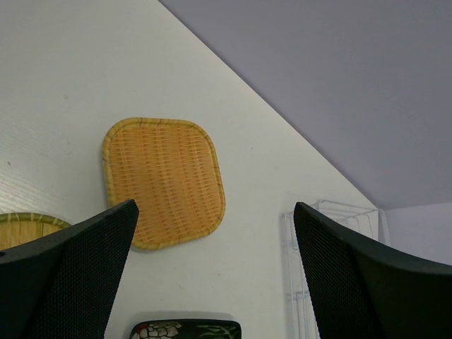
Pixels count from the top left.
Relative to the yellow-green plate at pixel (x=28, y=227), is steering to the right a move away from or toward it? away from
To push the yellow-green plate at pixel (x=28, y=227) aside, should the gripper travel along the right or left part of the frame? left
